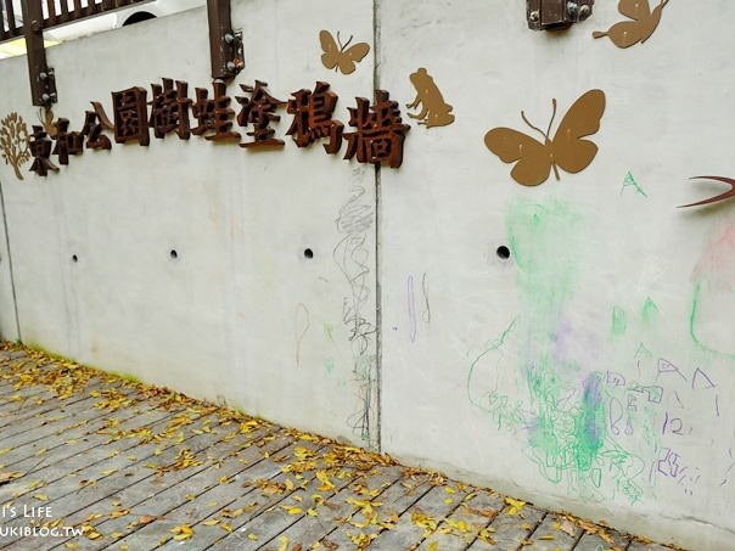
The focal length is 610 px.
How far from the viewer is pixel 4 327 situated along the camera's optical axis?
607cm

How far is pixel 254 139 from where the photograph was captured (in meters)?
3.74

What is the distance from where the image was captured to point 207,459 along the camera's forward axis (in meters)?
3.66

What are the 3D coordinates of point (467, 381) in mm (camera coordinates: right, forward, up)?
(522, 3177, -551)

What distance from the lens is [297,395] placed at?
3.92 m

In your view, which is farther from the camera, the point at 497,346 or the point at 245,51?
the point at 245,51

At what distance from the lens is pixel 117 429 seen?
4106 millimetres

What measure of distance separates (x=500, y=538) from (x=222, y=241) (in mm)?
2505

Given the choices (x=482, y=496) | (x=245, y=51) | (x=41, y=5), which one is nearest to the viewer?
(x=482, y=496)

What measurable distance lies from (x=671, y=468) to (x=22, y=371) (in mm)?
5022

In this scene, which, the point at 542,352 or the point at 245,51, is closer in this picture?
the point at 542,352

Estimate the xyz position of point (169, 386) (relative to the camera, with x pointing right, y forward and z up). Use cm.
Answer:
(-153, 470, -85)

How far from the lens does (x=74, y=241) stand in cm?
509

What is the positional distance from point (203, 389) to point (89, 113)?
2.28 m

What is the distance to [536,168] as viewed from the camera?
9.18 ft

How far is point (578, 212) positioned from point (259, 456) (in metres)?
2.30

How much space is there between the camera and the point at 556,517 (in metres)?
2.99

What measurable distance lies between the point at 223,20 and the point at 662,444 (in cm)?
333

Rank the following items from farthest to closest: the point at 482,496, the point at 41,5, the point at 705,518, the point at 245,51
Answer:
the point at 41,5 > the point at 245,51 > the point at 482,496 > the point at 705,518

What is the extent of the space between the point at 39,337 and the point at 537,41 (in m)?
5.11

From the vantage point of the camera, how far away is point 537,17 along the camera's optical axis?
8.79 feet

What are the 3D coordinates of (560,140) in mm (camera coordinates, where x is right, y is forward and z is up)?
(861, 2725, 603)
